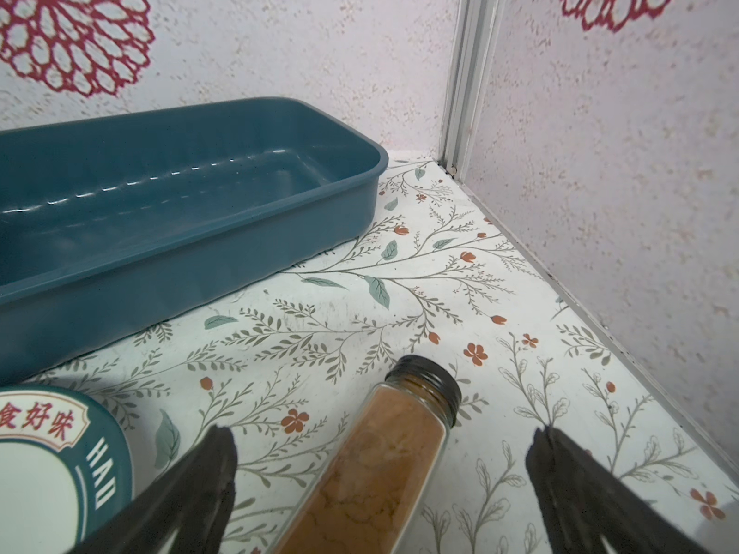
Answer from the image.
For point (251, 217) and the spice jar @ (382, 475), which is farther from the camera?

point (251, 217)

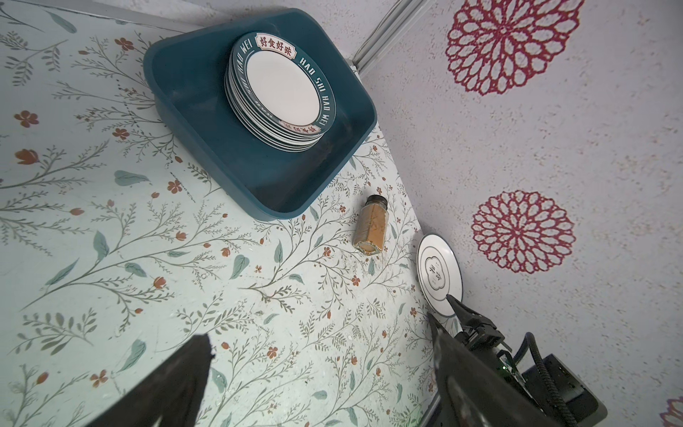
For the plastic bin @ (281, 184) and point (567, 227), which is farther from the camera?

point (567, 227)

